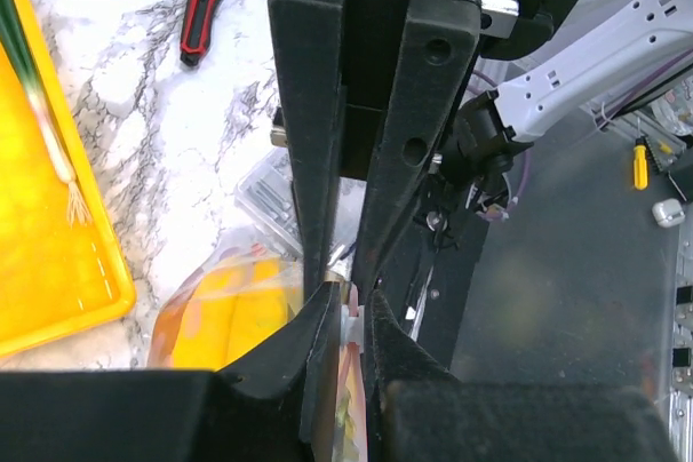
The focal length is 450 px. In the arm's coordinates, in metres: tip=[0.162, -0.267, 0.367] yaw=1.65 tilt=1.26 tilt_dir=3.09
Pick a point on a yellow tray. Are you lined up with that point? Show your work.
Yellow tray: at (64, 273)
Spot straight below the gripper: (231, 373)
Gap right in the picture ≈ -0.162 m
Gap up in the picture ≈ 0.084 m
Picture right, in the arm's axes = (cos(yaw), sin(yaw)) = (cos(1.65), sin(1.65)) = (-0.079, 0.997)
Picture up, in the arm's axes = (-sin(yaw), cos(yaw)) = (-0.997, -0.079)
Move = gap right × picture right + gap up × picture up = -0.162 × (-0.079, 0.997) + 0.084 × (-0.997, -0.079) = (-0.071, -0.168) m
Target = tip + move = (0.162, -0.267) + (-0.071, -0.168) = (0.091, -0.435) m
Distance to move = √((-0.071)² + (-0.168)²) = 0.182 m
Lined up (within 0.02 m)? 0.182 ≥ 0.02, so no
